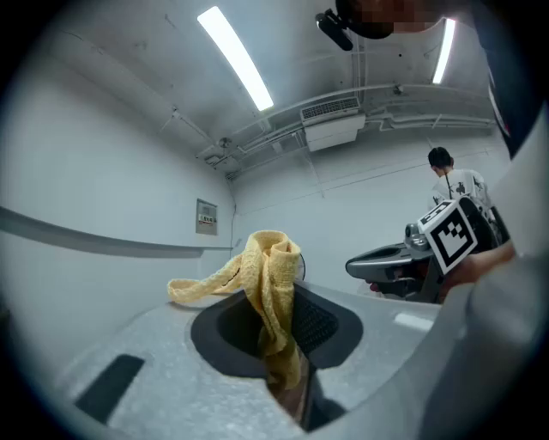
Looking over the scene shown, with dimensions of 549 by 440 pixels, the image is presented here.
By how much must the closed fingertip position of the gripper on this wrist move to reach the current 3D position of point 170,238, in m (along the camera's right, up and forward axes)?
(-1.262, -0.201, 1.202)

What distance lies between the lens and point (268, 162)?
2.607m

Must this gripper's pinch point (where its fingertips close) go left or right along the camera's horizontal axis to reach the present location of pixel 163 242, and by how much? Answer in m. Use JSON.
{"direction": "left", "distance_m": 1.286}

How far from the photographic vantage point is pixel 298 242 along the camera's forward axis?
207.4 cm

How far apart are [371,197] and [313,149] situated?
1.275 m

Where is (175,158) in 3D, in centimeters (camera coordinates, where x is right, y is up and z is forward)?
(-143.9, 86.1, 152.6)

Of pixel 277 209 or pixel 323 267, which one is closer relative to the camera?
pixel 323 267

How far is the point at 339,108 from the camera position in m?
1.410

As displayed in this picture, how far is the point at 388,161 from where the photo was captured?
1765 mm

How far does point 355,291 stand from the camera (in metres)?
1.594

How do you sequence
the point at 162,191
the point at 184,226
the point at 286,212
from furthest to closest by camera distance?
the point at 286,212, the point at 184,226, the point at 162,191

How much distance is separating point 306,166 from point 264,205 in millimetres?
1099

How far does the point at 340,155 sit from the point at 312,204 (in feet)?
3.542

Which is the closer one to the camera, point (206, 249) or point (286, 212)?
point (206, 249)

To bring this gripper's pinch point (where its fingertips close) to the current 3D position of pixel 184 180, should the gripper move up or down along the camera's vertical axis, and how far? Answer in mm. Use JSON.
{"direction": "up", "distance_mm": 596}

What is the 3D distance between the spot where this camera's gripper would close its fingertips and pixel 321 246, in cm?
200.8

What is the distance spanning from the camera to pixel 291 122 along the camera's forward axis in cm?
198.9

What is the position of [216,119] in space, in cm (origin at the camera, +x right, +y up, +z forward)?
(-84.7, 144.0, 155.3)

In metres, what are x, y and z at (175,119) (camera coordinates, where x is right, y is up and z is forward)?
(-1.349, 1.337, 1.260)

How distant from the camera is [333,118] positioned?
1.549m

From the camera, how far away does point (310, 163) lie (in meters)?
2.223

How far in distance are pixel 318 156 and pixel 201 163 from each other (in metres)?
2.167

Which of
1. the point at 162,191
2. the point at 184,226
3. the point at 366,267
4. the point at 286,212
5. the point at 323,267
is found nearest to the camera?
the point at 366,267

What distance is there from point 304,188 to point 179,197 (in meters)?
1.976

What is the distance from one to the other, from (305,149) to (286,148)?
1.383ft

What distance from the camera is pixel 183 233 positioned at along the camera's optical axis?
4.933 feet

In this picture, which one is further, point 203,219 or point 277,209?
point 277,209
